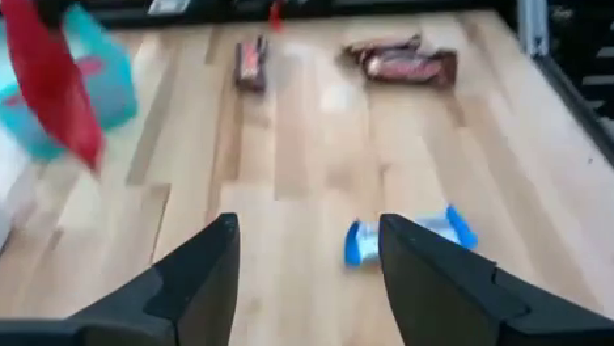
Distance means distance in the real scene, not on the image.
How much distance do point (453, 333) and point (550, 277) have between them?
0.856 feet

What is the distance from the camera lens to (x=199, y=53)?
499mm

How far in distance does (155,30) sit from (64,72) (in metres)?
0.411

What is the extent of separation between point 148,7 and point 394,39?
33.4 cm

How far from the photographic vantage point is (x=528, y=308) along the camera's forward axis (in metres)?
0.064

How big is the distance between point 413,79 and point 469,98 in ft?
0.187

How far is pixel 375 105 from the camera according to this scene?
1.382 ft

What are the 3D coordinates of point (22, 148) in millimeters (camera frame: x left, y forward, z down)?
(260, 365, -22)

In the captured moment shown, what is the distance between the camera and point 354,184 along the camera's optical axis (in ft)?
1.155

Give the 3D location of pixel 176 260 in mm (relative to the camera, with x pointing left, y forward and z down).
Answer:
(24, 76, 16)

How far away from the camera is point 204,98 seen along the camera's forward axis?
43.6cm

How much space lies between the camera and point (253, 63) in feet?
1.451

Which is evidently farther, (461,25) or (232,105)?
(461,25)

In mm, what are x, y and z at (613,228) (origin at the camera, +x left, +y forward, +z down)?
(-216, 319, 39)

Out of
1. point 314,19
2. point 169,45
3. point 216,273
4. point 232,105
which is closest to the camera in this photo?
point 216,273

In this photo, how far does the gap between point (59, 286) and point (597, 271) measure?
1.201 ft

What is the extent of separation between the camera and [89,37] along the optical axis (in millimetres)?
448

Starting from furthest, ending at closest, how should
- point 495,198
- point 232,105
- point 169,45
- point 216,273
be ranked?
point 169,45 → point 232,105 → point 495,198 → point 216,273

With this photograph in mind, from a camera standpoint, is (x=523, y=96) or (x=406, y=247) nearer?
(x=406, y=247)

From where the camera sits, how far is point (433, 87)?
1.448 ft

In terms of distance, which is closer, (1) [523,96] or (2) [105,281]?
(2) [105,281]

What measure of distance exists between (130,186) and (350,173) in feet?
0.615

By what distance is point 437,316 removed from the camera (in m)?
0.079
